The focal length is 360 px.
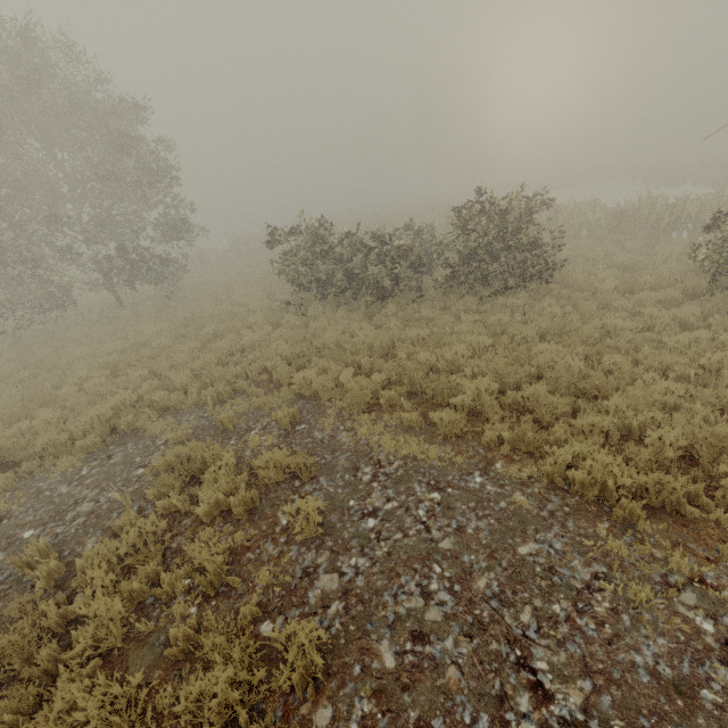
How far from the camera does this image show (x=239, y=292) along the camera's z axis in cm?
1873

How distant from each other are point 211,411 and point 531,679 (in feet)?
25.7

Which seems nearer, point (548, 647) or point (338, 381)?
point (548, 647)

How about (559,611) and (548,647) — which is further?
(559,611)

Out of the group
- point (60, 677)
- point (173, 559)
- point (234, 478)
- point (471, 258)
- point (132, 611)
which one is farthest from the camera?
point (471, 258)

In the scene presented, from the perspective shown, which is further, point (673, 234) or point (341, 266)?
point (673, 234)

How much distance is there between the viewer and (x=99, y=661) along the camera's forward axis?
4.04m

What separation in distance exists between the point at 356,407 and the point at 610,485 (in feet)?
15.4

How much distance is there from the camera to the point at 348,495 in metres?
5.84

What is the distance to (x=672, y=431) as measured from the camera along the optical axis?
5281 millimetres

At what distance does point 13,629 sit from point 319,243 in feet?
41.9

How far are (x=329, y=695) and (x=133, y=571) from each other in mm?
3380

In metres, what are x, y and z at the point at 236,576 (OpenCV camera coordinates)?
(-1.71, 2.84, 4.87)

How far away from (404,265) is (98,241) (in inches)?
567

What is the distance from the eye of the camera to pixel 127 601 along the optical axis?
461 centimetres

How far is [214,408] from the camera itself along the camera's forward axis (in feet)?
29.9

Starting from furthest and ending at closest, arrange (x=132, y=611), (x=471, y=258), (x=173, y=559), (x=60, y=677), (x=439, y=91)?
(x=439, y=91), (x=471, y=258), (x=173, y=559), (x=132, y=611), (x=60, y=677)

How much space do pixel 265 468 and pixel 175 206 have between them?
1878 cm

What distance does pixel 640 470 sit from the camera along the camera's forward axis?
5.18m

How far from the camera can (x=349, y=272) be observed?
14.3m

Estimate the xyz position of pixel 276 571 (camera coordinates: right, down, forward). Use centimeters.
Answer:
(-116, 276, 483)

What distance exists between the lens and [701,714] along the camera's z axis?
304 cm

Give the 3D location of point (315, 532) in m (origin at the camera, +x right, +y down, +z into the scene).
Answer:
(-0.70, 2.45, 5.29)
